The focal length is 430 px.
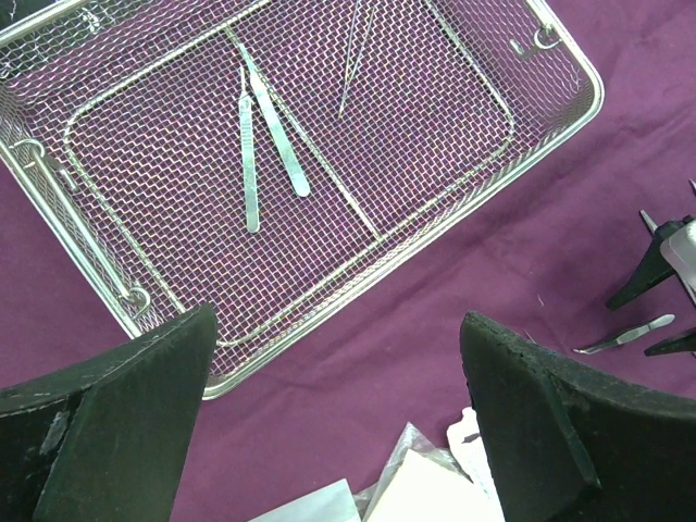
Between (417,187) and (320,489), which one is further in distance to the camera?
(417,187)

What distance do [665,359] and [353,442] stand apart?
273mm

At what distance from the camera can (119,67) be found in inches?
12.51

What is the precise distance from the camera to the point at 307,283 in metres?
0.320

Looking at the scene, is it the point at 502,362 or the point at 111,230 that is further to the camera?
the point at 111,230

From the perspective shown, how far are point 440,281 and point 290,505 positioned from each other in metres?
0.199

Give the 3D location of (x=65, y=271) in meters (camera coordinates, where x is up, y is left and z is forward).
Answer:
(-0.005, 0.195, 0.300)

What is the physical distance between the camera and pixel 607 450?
0.066 metres

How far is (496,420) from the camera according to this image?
0.368ft

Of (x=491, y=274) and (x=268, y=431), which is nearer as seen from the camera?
(x=268, y=431)

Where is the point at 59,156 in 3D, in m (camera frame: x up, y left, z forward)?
(0.078, 0.203, 0.306)

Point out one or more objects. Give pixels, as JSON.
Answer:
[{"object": "wire-mesh tray", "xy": [457, 207]}]

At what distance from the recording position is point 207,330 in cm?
14.0

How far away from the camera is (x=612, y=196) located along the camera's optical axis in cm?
36.5

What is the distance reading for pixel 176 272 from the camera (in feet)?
1.026

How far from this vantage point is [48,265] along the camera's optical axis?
29.9 centimetres

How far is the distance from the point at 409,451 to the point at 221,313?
171 millimetres

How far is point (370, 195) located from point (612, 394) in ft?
0.893
